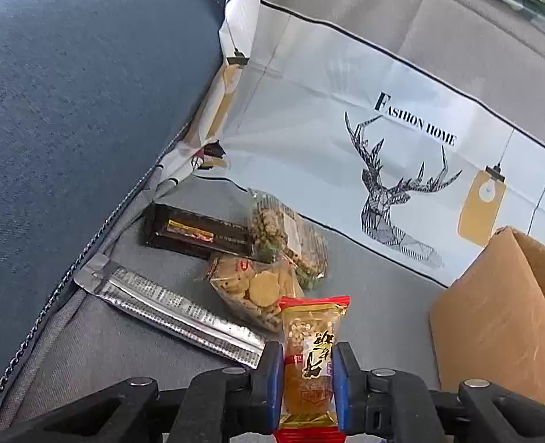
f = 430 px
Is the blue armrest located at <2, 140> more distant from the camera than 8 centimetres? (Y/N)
Y
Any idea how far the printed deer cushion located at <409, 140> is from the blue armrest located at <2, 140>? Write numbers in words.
fifty-two centimetres
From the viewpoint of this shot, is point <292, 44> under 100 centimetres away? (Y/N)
Y
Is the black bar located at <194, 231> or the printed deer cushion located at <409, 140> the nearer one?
the black bar
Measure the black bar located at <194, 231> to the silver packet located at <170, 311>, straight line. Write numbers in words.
nine centimetres
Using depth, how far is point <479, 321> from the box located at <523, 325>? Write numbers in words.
six centimetres
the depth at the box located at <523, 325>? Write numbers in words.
twenty-eight centimetres
